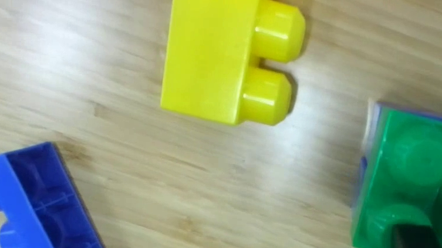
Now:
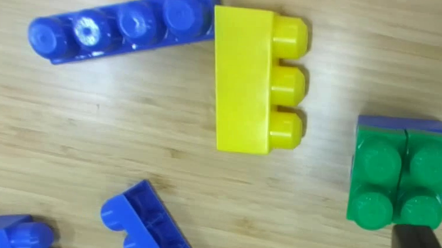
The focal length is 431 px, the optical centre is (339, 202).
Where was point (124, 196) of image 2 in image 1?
[7, 157]
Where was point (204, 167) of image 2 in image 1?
[140, 137]
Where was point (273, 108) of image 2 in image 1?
[254, 60]
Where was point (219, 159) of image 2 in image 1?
[165, 128]
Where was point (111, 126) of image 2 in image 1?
[10, 57]
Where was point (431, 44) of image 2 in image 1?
out of view
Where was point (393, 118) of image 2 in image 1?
[418, 104]
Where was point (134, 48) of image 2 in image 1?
out of view
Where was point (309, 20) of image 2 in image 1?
out of view
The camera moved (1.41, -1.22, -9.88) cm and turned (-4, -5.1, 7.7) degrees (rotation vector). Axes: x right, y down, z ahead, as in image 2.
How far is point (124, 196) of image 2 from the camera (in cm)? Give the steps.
Match in image 1: (7, 157)
Lens distortion: small
With the camera's turn undone = (7, 157) rotated by (4, 5.1, -7.7) degrees = (58, 170)
Shift in x = 58 - 124 = -66 px
Pixels from centre = 58 - 339 = -281 px
Depth = (focal length * move right - pixels from centre * move ahead) / shift = (431 * 1.41 - (-281) * (-9.88)) / (-66) = (607.71 - 2776.28) / (-66) = -2168.57 / (-66) = 32.9 cm
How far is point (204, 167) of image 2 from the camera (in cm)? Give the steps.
Match in image 1: (140, 137)
Lens distortion: small
With the camera's turn undone = (140, 137) rotated by (4, 5.1, -7.7) degrees = (174, 133)
Shift in y = 133 - 167 = -34 px
Pixels from centre = 133 - 202 = -69 px
Depth = (focal length * move down - pixels from centre * move ahead) / shift = (431 * (-1.22) - (-69) * (-9.88)) / (-34) = (-525.82 - 681.72) / (-34) = -1207.54 / (-34) = 35.5 cm
